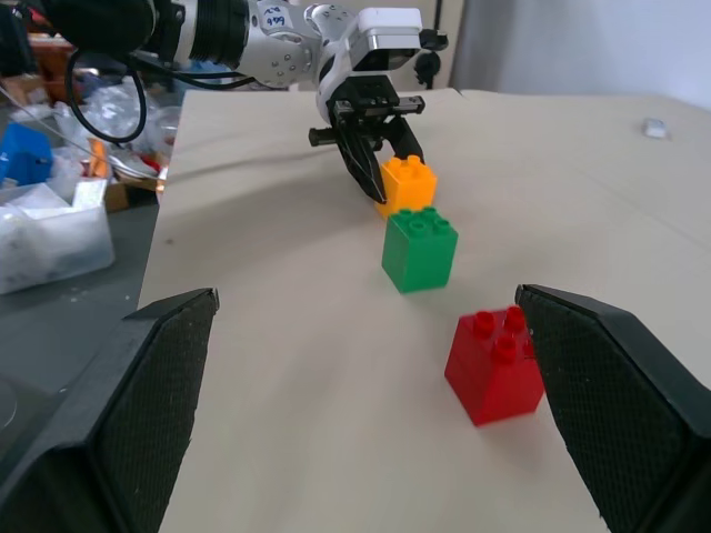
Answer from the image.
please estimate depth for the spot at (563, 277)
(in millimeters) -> Approx. 280 mm
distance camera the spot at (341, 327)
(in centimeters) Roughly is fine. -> Approx. 23 cm
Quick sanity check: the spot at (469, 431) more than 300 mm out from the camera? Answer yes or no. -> No
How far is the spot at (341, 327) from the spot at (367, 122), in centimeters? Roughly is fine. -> Approx. 19 cm
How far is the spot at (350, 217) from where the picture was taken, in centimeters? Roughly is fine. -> Approx. 33 cm
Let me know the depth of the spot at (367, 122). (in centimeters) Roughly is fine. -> Approx. 35 cm
